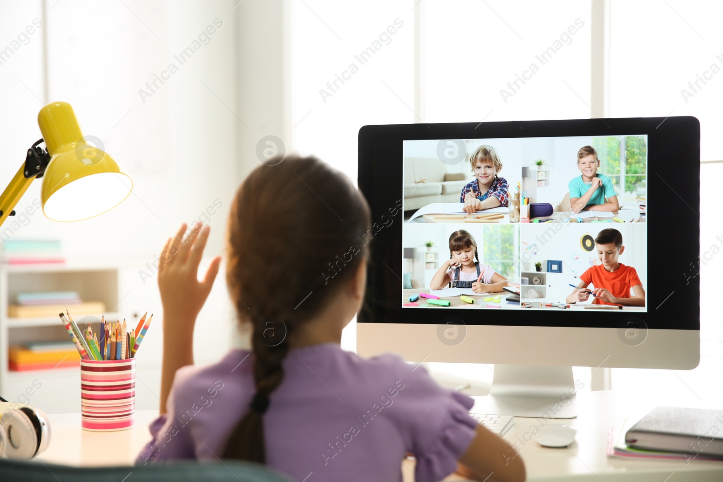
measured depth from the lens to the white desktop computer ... 1.63 meters
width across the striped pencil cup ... 0.09 meters
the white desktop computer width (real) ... 0.57 meters
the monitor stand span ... 0.18 meters
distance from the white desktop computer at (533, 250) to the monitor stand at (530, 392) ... 0.26 meters
